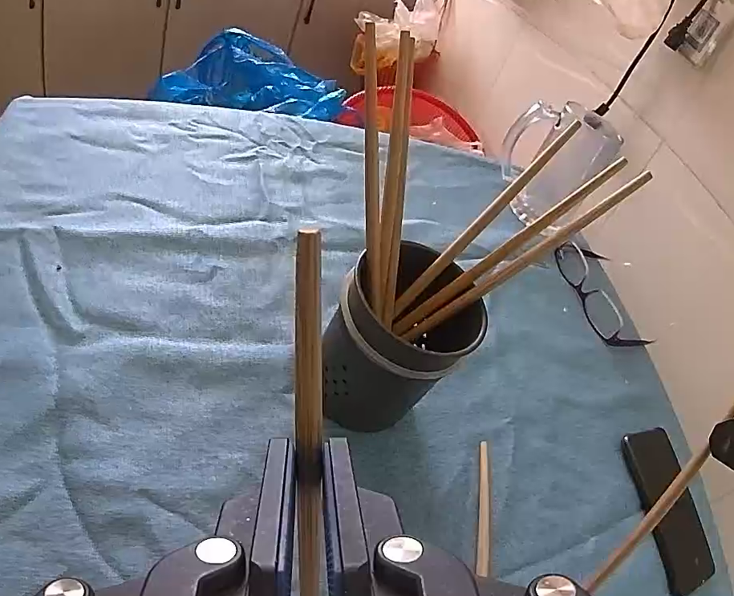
(1) Which has the larger depth value, the spot at pixel (x=137, y=183) or the spot at pixel (x=318, y=493)?
Solution: spot at pixel (x=137, y=183)
(2) Which is the more distant of the spot at pixel (x=70, y=91) and the spot at pixel (x=2, y=253)?
Solution: spot at pixel (x=70, y=91)
(3) Please report the distance between the lens and the spot at pixel (x=496, y=154). Measure in millimetres. Digits only.
Solution: 984
(4) How far is the spot at pixel (x=361, y=394) from me, looking through this camera? Measure in millimetres. Digits only.
Solution: 280
